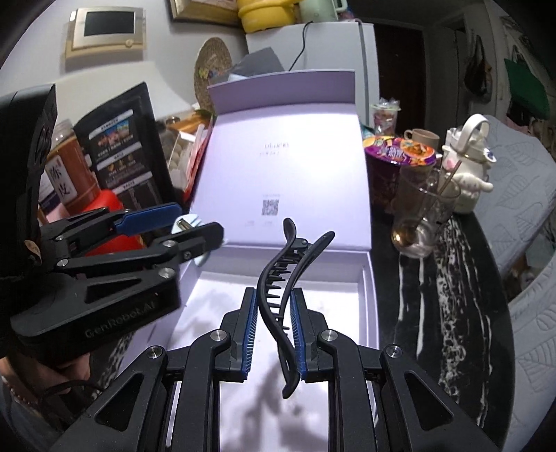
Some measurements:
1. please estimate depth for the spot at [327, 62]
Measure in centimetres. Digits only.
58.3
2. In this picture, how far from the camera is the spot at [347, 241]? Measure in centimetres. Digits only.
21.3
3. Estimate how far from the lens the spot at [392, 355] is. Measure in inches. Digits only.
2.3
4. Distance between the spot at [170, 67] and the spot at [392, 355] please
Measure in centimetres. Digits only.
74.3
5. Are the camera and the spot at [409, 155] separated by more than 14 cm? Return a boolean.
true
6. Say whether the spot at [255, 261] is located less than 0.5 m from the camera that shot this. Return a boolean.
true
